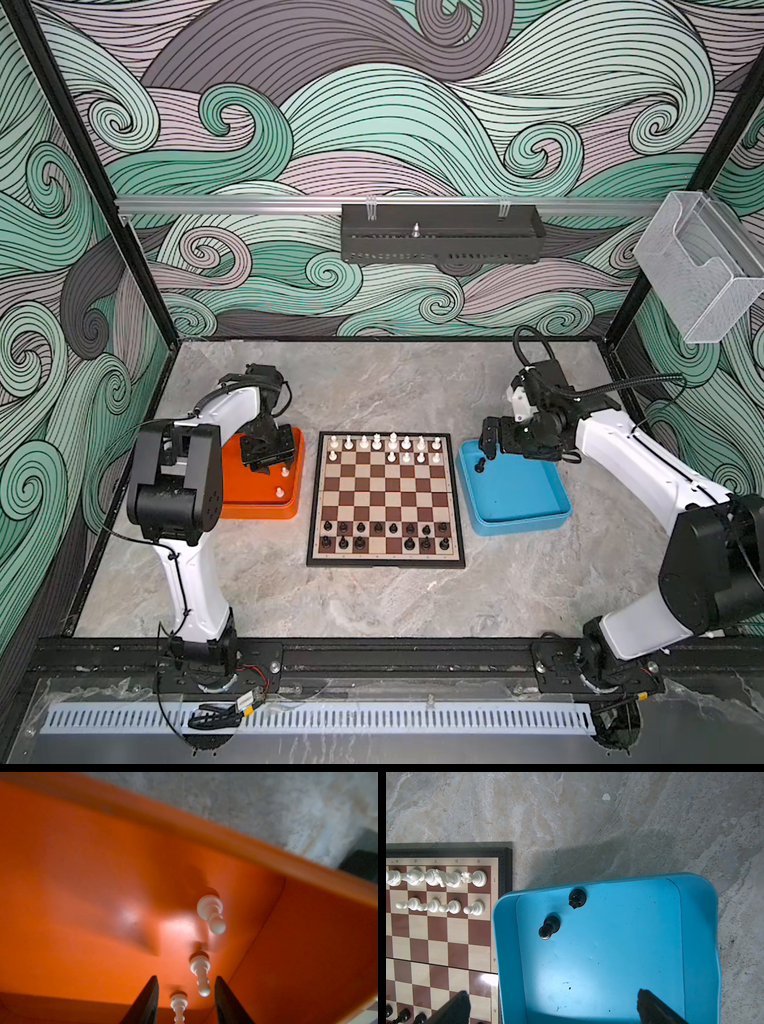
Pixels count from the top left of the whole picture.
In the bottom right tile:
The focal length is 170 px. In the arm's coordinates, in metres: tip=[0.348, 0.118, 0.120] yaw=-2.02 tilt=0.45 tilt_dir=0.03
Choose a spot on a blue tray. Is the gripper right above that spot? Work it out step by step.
Blue tray: at (696, 937)
Spot straight below the gripper: (570, 941)
Offset right in the image ~ 0.114 m
Offset up in the image ~ 0.017 m
Image right, in the arm's axes = (cos(yaw), sin(yaw)) = (cos(-2.02), sin(-2.02)) = (-0.434, -0.901)
Image up, in the arm's axes = (-sin(yaw), cos(yaw)) = (0.901, -0.434)
Move = offset right * image right + offset up * image up = 0.114 * (-0.434, -0.901) + 0.017 * (0.901, -0.434) = (-0.034, -0.110) m
New position = tip + move = (0.348, 0.118) + (-0.034, -0.110) = (0.314, 0.008) m
Length of the move = sqrt((-0.034)**2 + (-0.110)**2) = 0.115 m
Lined up (within 0.02 m)? 0.115 >= 0.02, so no
